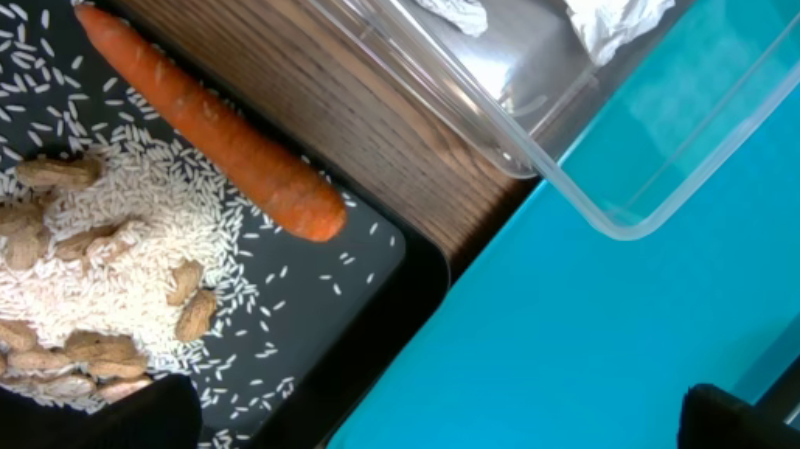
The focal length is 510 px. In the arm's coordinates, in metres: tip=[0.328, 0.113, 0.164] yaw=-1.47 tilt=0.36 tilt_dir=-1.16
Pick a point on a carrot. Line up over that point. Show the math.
Carrot: at (272, 176)
Going straight down, the gripper lands at: (329, 196)
Gap right in the picture ≈ -0.022 m
Gap up in the picture ≈ 0.010 m
Picture right, in the arm's axes = (cos(yaw), sin(yaw)) = (cos(-1.47), sin(-1.47)) = (0.101, -0.995)
Picture up, in the arm's axes = (-sin(yaw), cos(yaw)) = (0.995, 0.101)
Move = gap right · picture right + gap up · picture up = -0.022 · (0.101, -0.995) + 0.010 · (0.995, 0.101) = (0.008, 0.023) m
New position = tip + move = (0.328, 0.113) + (0.008, 0.023) = (0.336, 0.136) m
Length of the move = √(0.008² + 0.023²) = 0.024 m
Lined up already (within 0.02 m)? 0.024 ≥ 0.02, so no
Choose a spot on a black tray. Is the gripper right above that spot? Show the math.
Black tray: at (344, 355)
Going straight down, the gripper lands at: (329, 196)
Gap right in the picture ≈ 0.005 m
Gap up in the picture ≈ -0.098 m
Picture right, in the arm's axes = (cos(yaw), sin(yaw)) = (cos(-1.47), sin(-1.47)) = (0.101, -0.995)
Picture up, in the arm's axes = (-sin(yaw), cos(yaw)) = (0.995, 0.101)
Move = gap right · picture right + gap up · picture up = 0.005 · (0.101, -0.995) + (-0.098) · (0.995, 0.101) = (-0.097, -0.015) m
New position = tip + move = (0.328, 0.113) + (-0.097, -0.015) = (0.231, 0.098) m
Length of the move = √((-0.097)² + (-0.015)²) = 0.098 m
Lined up (within 0.02 m)? 0.098 ≥ 0.02, so no
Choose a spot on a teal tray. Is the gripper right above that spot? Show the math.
Teal tray: at (521, 409)
Going straight down, the gripper lands at: (329, 196)
Gap right in the picture ≈ 0.122 m
Gap up in the picture ≈ -0.170 m
Picture right, in the arm's axes = (cos(yaw), sin(yaw)) = (cos(-1.47), sin(-1.47)) = (0.101, -0.995)
Picture up, in the arm's axes = (-sin(yaw), cos(yaw)) = (0.995, 0.101)
Move = gap right · picture right + gap up · picture up = 0.122 · (0.101, -0.995) + (-0.170) · (0.995, 0.101) = (-0.157, -0.139) m
New position = tip + move = (0.328, 0.113) + (-0.157, -0.139) = (0.171, -0.026) m
Length of the move = √((-0.157)² + (-0.139)²) = 0.210 m
Lined up (within 0.02 m)? 0.210 ≥ 0.02, so no
